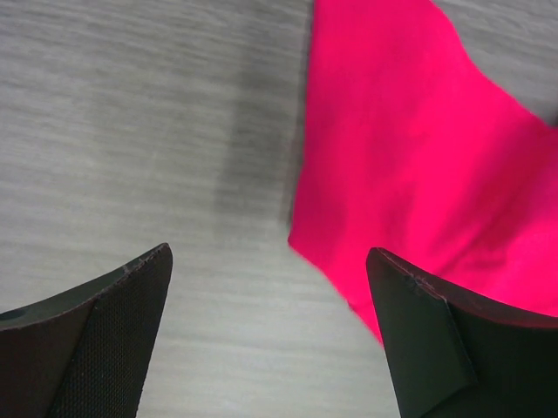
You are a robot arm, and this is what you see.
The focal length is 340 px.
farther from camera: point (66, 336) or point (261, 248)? Point (261, 248).
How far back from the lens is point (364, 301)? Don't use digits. Two hundred six millimetres.
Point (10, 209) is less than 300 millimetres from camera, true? Yes.
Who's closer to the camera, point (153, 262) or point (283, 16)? Point (153, 262).
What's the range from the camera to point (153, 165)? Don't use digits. One hundred seventy-seven millimetres.
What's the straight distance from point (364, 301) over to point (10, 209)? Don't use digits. Two hundred three millimetres.
